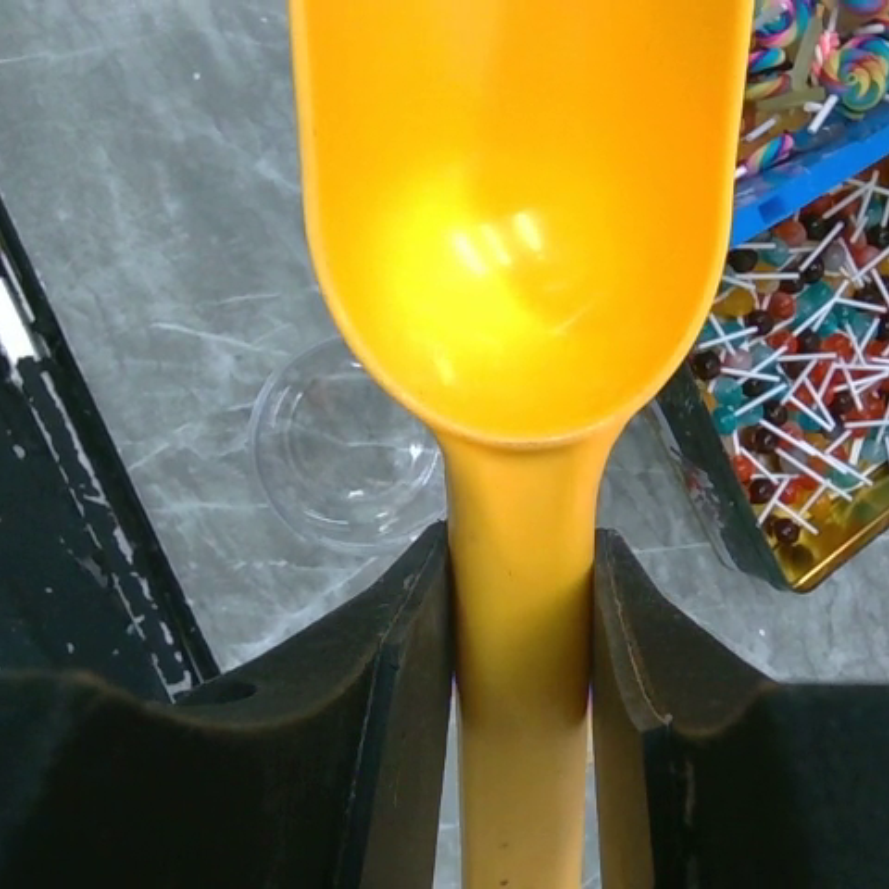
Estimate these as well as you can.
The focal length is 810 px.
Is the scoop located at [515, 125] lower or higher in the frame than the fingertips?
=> higher
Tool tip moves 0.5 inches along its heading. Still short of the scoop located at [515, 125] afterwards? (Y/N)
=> Y
